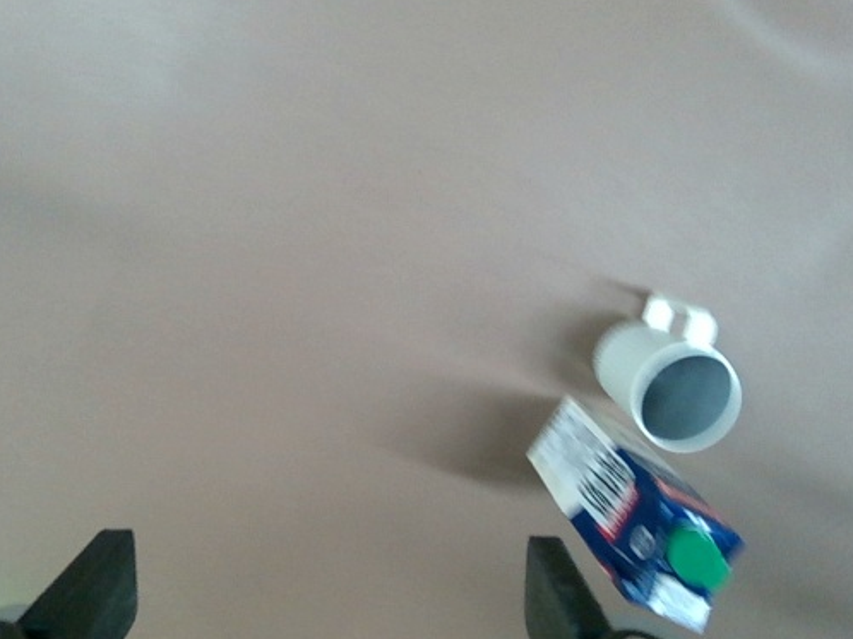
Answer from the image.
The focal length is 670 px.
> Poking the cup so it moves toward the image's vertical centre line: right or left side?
right
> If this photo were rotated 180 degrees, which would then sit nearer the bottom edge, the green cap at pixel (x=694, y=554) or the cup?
the cup
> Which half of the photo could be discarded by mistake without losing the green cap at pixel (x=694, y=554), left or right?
left
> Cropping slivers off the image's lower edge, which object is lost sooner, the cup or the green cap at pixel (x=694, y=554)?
the green cap
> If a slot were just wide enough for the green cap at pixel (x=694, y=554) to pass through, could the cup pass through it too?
no
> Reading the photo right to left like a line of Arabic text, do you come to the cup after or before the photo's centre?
before
